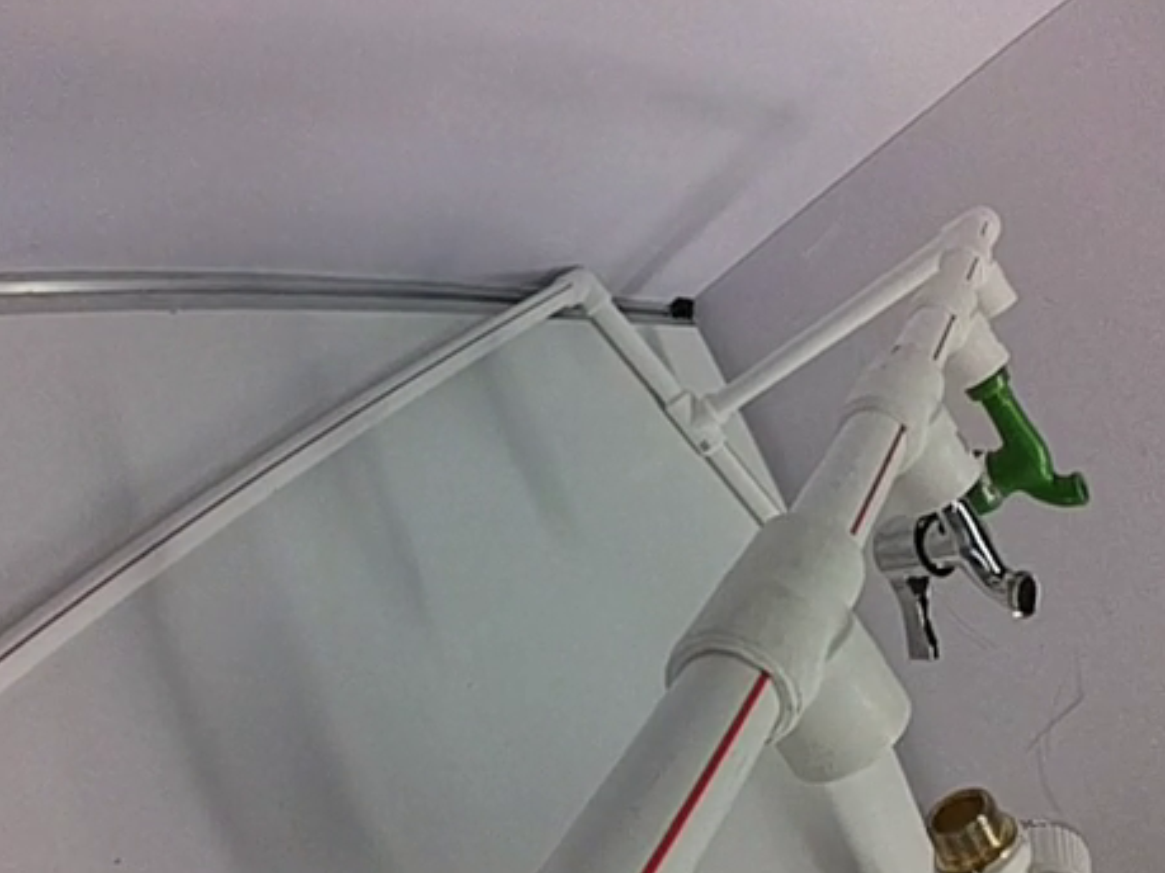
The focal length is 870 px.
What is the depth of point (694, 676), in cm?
19.5
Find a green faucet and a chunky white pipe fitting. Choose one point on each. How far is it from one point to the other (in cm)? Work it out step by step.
Green faucet: at (1019, 468), depth ~ 45.7 cm
Chunky white pipe fitting: at (777, 612), depth ~ 20.5 cm
Gap in the image plane ~ 20.5 cm
Depth gap = 45.7 - 20.5 = 25.2 cm
Distance = sqrt(gap in the image plane**2 + depth gap**2) = sqrt(20.5**2 + 25.2**2) = 32.5 cm
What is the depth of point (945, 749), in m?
0.90
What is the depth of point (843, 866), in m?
0.77
